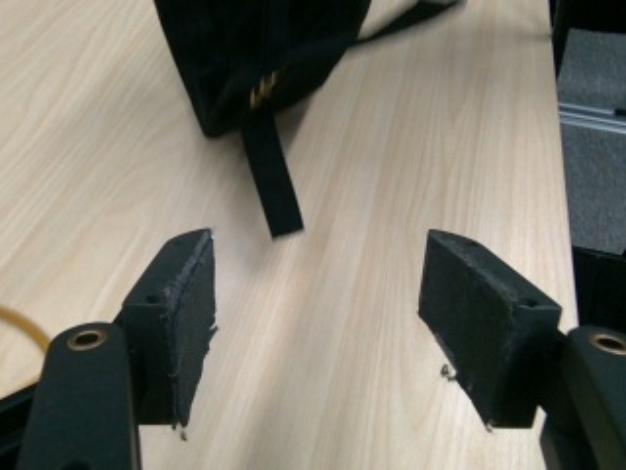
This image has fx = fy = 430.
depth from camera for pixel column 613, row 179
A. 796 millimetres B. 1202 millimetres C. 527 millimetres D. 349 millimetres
B.

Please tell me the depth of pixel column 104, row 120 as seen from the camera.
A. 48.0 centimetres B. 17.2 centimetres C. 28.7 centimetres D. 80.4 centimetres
C.

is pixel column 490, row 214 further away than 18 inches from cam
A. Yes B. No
B.

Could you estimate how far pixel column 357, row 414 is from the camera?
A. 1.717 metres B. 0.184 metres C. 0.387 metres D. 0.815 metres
B.

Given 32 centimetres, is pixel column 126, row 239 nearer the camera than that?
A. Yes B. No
A.

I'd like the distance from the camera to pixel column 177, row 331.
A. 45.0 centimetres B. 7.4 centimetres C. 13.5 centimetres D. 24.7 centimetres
B.

